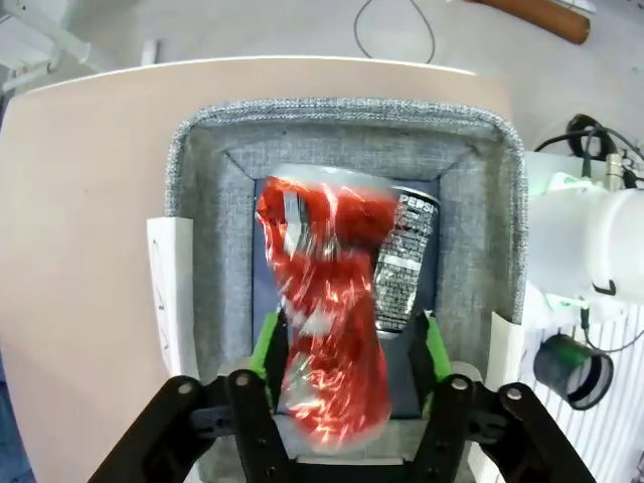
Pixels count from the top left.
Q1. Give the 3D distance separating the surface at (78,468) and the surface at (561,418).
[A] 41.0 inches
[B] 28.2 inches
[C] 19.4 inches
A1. B

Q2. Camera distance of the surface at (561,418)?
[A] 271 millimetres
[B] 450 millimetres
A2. B

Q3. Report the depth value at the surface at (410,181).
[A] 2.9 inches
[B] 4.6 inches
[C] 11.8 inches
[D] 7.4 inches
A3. C

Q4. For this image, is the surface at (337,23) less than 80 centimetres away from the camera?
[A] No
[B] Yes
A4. A

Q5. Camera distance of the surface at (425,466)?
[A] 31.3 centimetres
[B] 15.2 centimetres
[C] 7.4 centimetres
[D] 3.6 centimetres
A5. C

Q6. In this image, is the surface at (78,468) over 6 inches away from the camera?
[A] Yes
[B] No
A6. A

